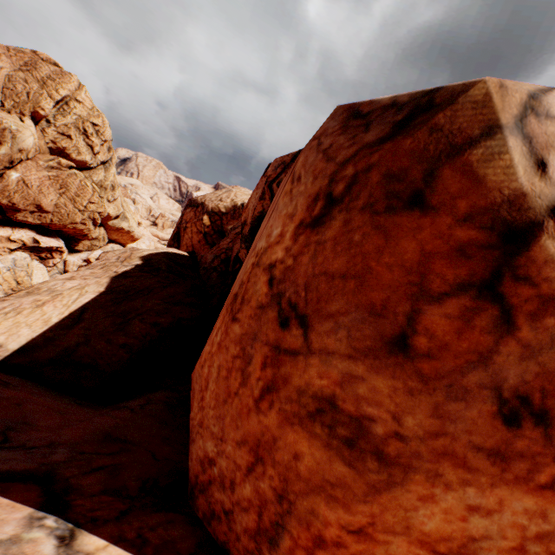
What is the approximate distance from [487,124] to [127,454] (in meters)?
8.19

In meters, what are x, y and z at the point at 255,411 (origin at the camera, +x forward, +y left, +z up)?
(3.92, 0.31, -1.89)

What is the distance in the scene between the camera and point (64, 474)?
16.3 ft

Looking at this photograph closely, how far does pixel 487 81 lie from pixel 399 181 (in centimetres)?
107

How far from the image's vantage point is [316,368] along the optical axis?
3076mm

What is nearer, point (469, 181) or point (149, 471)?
point (469, 181)

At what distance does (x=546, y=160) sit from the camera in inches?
87.2

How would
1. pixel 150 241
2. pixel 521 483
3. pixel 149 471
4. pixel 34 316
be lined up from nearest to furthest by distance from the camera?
1. pixel 521 483
2. pixel 149 471
3. pixel 34 316
4. pixel 150 241

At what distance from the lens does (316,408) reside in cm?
305

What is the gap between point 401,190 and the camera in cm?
249

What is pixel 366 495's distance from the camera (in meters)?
2.83

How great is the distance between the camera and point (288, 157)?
10812mm

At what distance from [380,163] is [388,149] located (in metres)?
0.15

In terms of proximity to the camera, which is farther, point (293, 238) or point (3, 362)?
point (3, 362)

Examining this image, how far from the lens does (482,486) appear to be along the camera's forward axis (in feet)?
8.39

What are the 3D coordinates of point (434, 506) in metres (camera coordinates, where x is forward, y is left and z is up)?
(2.70, -1.53, -2.23)

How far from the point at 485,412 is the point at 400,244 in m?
1.63

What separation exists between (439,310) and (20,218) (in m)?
51.7

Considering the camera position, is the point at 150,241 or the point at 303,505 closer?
the point at 303,505

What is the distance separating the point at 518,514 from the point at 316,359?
7.34ft

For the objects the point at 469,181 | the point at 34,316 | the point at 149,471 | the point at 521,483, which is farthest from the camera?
the point at 34,316

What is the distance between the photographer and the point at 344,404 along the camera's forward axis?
9.40ft

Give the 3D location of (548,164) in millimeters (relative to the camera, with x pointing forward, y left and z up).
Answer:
(2209, -2157, 901)
